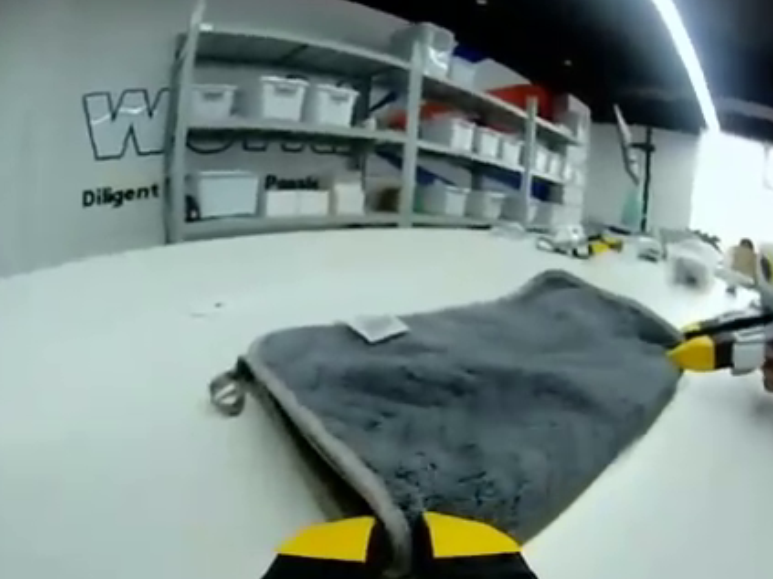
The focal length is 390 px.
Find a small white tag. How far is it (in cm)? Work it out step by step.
Location: (373, 327)
Edge pixels: (353, 328), (408, 328)
Size in pixels = 408 − 353 = 55 px
Real size ≈ 3.4 cm
Distance = focal length × real size ÷ size in pixels = 390 × 3.4 ÷ 55 = 24.1 cm
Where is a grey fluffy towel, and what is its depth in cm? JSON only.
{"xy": [483, 415], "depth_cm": 16.9}
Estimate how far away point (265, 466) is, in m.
0.17
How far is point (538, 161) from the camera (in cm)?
340.8
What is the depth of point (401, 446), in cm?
14.1
